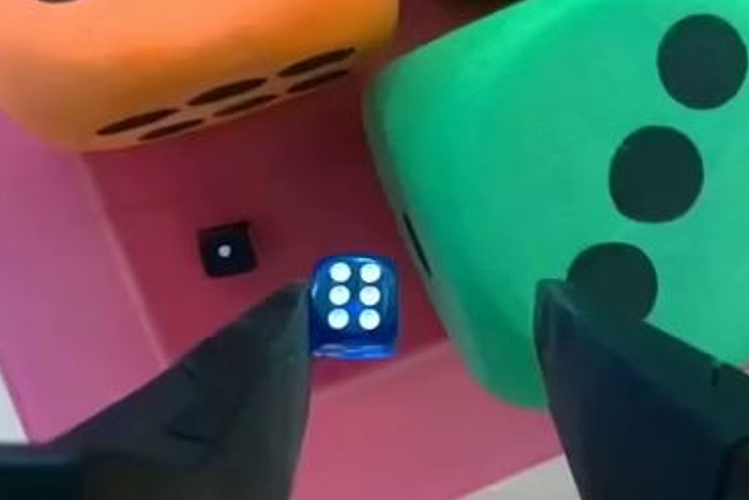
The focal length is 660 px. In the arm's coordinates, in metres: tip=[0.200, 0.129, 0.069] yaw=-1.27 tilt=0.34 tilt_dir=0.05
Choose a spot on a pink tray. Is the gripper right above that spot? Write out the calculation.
Pink tray: pixel (130, 275)
Where the gripper would land: (379, 248)
Offset right in the image ≈ -0.072 m
Offset up in the image ≈ -0.007 m
Image right, in the arm's axes = (cos(yaw), sin(yaw)) = (cos(-1.27), sin(-1.27)) = (0.296, -0.955)
Image up, in the arm's axes = (-sin(yaw), cos(yaw)) = (0.955, 0.296)
Move = offset right * image right + offset up * image up = -0.072 * (0.296, -0.955) + (-0.007) * (0.955, 0.296) = (-0.028, 0.067) m
Goal = tip + move = (0.200, 0.129) + (-0.028, 0.067) = (0.172, 0.196) m
Length of the move = sqrt((-0.028)^2 + 0.067^2) = 0.073 m
Lined up (within 0.02 m)? 0.073 >= 0.02, so no
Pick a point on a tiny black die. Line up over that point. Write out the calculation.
Tiny black die: pixel (224, 251)
Where the gripper would land: (379, 248)
Offset right in the image ≈ -0.045 m
Offset up in the image ≈ 0.000 m
Image right, in the arm's axes = (cos(yaw), sin(yaw)) = (cos(-1.27), sin(-1.27)) = (0.296, -0.955)
Image up, in the arm's axes = (-sin(yaw), cos(yaw)) = (0.955, 0.296)
Move = offset right * image right + offset up * image up = -0.045 * (0.296, -0.955) + 0.000 * (0.955, 0.296) = (-0.013, 0.043) m
Goal = tip + move = (0.200, 0.129) + (-0.013, 0.043) = (0.187, 0.172) m
Length of the move = sqrt((-0.013)^2 + 0.043^2) = 0.045 m
Lined up already (within 0.02 m)? 0.045 >= 0.02, so no
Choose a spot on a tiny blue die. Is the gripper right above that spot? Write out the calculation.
Tiny blue die: pixel (354, 303)
Where the gripper would land: (379, 248)
Offset right in the image ≈ -0.013 m
Offset up in the image ≈ 0.000 m
Image right, in the arm's axes = (cos(yaw), sin(yaw)) = (cos(-1.27), sin(-1.27)) = (0.296, -0.955)
Image up, in the arm's axes = (-sin(yaw), cos(yaw)) = (0.955, 0.296)
Move = offset right * image right + offset up * image up = -0.013 * (0.296, -0.955) + 0.000 * (0.955, 0.296) = (-0.004, 0.012) m
Goal = tip + move = (0.200, 0.129) + (-0.004, 0.012) = (0.196, 0.141) m
Length of the move = sqrt((-0.004)^2 + 0.012^2) = 0.013 m
Lined up (within 0.02 m)? 0.013 < 0.02, so yes
